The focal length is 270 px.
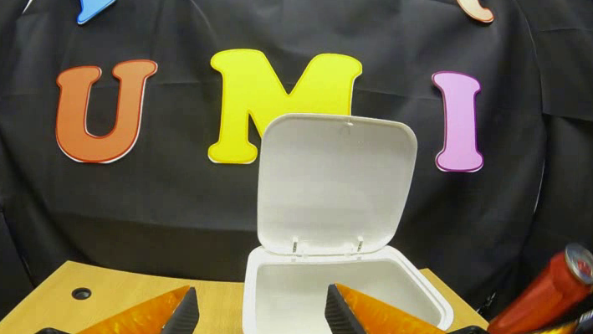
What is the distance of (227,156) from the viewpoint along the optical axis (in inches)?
22.45

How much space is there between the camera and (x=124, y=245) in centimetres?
54.7

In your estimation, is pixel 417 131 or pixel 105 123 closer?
pixel 105 123

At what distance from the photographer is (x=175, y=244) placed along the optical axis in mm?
577

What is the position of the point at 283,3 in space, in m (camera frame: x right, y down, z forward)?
(-0.019, -0.452, 0.539)

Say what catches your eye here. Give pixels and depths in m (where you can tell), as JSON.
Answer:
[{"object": "can", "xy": [543, 295]}, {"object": "wooden table", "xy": [128, 291], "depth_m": 0.478}]

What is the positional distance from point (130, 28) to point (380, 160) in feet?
2.09

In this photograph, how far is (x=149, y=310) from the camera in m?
0.09

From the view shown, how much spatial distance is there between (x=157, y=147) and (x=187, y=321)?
51.9 centimetres

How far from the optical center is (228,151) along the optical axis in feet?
1.87

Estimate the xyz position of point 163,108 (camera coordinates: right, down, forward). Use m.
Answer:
(-0.289, -0.151, 0.525)

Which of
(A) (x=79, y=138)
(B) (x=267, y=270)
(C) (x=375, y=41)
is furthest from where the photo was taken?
(C) (x=375, y=41)

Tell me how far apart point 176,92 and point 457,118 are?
2.251 feet

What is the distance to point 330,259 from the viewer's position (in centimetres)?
31.2

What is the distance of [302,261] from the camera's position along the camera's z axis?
1.002 feet

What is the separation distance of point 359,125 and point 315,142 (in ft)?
0.17

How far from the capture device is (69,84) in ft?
1.47

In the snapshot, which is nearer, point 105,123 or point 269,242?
point 269,242
